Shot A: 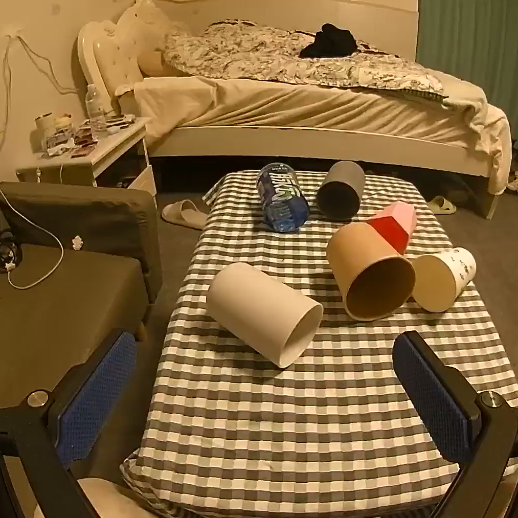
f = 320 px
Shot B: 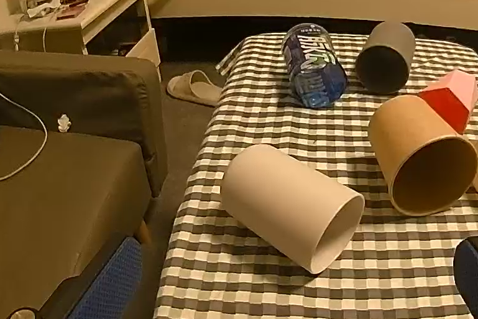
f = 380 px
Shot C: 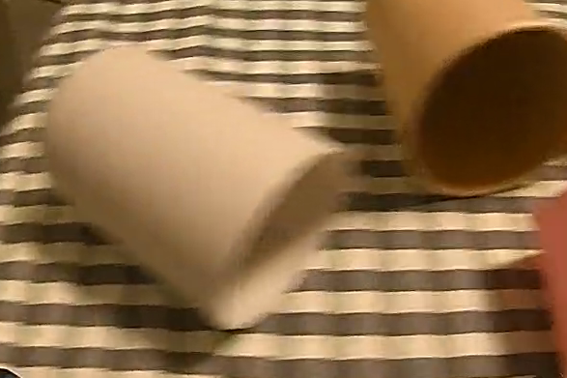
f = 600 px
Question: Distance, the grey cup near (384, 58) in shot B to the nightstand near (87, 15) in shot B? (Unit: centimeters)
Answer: 79.4

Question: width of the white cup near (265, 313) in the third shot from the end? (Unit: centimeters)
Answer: 6.5

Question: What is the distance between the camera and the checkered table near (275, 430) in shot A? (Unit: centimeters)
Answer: 23.7

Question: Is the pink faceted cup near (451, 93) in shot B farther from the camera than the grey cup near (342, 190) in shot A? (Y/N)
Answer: N

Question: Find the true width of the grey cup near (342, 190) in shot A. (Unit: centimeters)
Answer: 6.5

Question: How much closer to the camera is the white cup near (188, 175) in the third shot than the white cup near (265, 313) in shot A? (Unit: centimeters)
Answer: 9.1

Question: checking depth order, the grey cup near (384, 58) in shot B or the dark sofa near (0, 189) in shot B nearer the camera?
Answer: grey cup

